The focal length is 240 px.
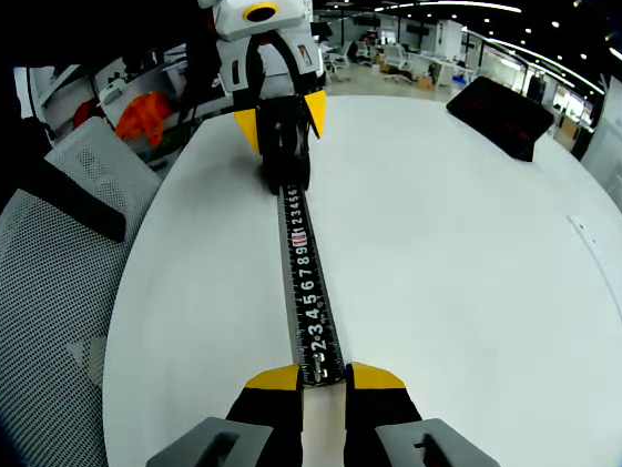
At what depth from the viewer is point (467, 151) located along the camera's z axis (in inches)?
11.16

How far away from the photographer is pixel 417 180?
0.776 feet

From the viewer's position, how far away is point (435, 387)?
10.6 centimetres

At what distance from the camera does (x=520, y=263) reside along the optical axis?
0.15 meters

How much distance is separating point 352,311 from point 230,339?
0.279 feet

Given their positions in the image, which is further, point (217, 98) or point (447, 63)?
point (447, 63)

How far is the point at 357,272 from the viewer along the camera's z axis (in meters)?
0.17

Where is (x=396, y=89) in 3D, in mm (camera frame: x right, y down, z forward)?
(1235, -2199, 2889)

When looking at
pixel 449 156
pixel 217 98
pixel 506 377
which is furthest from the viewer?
pixel 217 98

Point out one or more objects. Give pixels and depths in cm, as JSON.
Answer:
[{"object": "blade", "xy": [304, 290], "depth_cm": 14.7}]

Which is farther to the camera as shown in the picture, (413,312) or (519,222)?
(519,222)

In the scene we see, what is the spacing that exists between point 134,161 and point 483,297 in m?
0.44

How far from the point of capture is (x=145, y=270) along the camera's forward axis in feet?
0.61

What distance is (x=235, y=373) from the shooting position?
12.4 cm

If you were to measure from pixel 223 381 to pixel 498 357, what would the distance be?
18.8 centimetres

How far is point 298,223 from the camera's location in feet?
0.62

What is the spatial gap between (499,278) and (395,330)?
0.11 meters

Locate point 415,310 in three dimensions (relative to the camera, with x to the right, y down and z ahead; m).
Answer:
(0.071, 0.052, 0.143)
